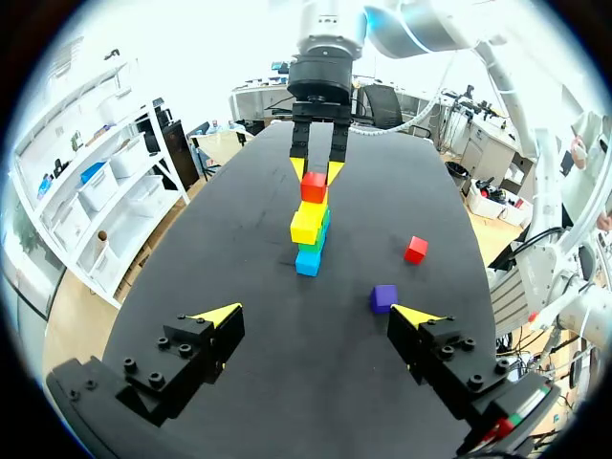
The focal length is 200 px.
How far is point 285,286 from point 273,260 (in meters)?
0.052

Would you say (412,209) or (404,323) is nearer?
(404,323)

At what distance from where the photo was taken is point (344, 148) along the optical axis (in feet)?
0.797

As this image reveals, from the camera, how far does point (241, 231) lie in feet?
1.197

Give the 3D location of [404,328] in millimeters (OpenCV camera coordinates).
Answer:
(43, 46, 84)

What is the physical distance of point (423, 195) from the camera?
43.6 cm

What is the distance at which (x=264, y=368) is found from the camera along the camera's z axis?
211 mm

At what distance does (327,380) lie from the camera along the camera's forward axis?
0.202m

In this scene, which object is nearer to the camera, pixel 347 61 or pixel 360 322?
pixel 347 61

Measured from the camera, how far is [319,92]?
0.597ft

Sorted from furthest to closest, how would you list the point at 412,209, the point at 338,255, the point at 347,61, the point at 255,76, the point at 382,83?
the point at 255,76
the point at 382,83
the point at 412,209
the point at 338,255
the point at 347,61

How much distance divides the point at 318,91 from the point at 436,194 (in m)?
0.406

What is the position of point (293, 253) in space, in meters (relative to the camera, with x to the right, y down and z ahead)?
(-0.037, 0.033, 0.332)

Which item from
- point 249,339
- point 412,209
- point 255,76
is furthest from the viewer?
point 255,76

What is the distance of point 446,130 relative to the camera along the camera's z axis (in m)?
1.978

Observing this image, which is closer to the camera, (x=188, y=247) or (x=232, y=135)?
(x=188, y=247)

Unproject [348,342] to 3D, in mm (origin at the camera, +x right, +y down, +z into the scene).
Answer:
(44, 144, 235)

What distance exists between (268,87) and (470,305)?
280.0 cm

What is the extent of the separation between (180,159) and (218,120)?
791 millimetres

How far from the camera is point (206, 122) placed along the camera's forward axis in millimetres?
1981

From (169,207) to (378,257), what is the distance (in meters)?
1.718

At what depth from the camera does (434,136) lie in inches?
85.51

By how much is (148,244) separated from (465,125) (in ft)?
11.651
